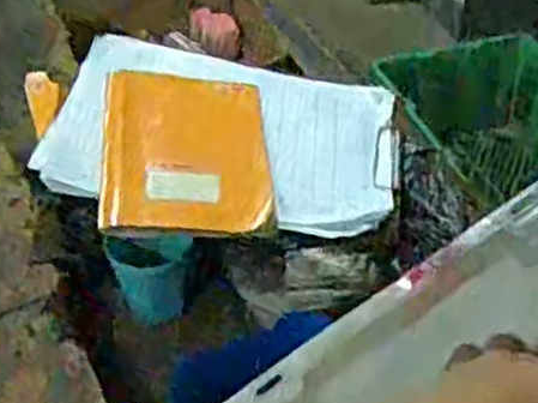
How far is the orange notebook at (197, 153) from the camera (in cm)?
85.6
